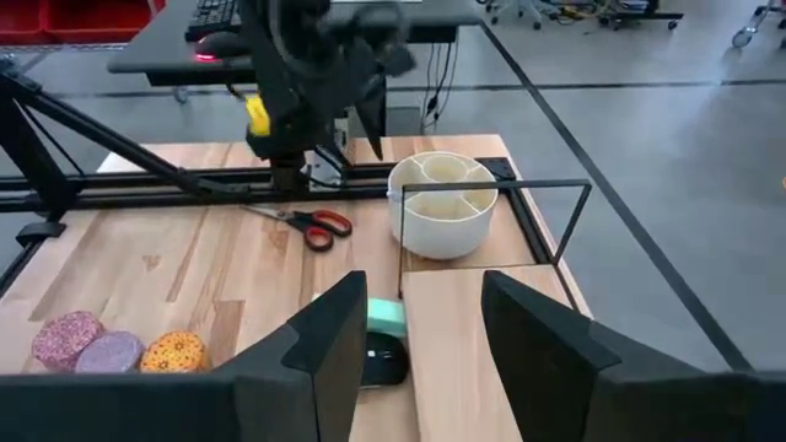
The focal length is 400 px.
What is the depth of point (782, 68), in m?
3.320
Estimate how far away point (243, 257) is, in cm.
57.6
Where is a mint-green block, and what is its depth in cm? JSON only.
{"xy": [386, 311], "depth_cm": 46.2}
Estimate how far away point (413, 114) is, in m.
2.270
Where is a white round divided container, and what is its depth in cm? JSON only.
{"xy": [435, 237], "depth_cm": 52.5}
